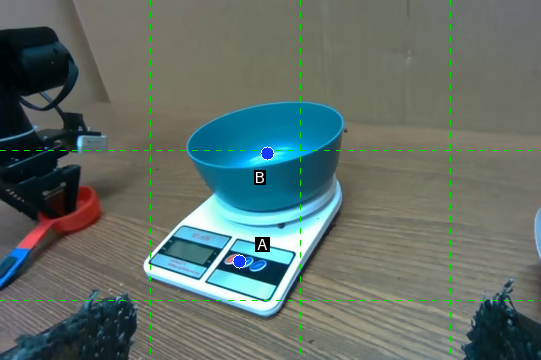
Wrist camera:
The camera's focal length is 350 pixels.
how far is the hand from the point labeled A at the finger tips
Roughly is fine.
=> About 245 mm.
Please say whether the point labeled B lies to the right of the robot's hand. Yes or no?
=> No.
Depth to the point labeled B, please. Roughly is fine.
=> About 454 mm.
